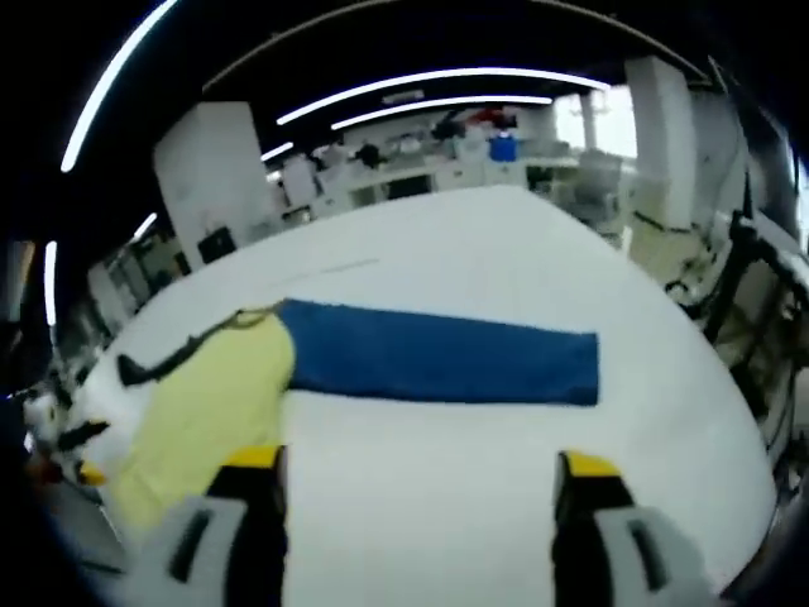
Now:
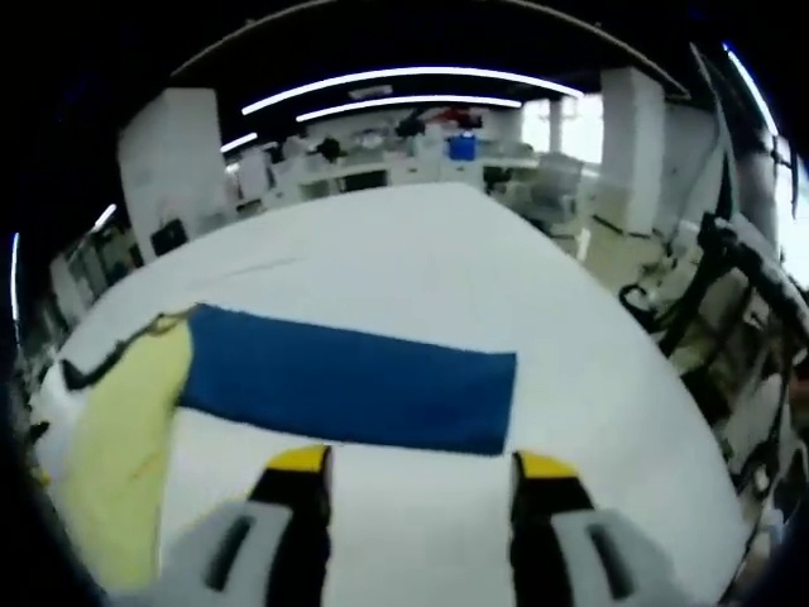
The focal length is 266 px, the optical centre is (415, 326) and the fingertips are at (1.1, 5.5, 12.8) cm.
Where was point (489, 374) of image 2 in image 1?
[578, 350]
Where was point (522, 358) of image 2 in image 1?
[601, 339]
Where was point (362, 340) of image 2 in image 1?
[467, 325]
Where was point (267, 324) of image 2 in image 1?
[369, 314]
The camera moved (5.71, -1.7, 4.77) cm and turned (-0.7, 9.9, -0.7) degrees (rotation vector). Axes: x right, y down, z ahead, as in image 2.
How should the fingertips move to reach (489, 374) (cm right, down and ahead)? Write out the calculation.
Match in image 1: (578, 350)
Lens distortion: too large to triangulate
Depth ≈ 19.5 cm
Right of the camera ≈ 5.7 cm
Down from the camera ≈ 3.7 cm
Offset = (right, down, depth) - fingertips = (5.7, 3.7, 19.5) - (1.1, 5.5, 12.8) = (4.6, -1.8, 6.7) cm
Between the fingers? no
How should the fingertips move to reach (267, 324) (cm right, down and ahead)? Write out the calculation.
Match in image 1: (369, 314)
Lens distortion: too large to triangulate
Depth ≈ 27.2 cm
Right of the camera ≈ -17.0 cm
Down from the camera ≈ -0.3 cm
Offset = (right, down, depth) - fingertips = (-17.0, -0.3, 27.2) - (1.1, 5.5, 12.8) = (-18.1, -5.8, 14.4) cm
Between the fingers? no
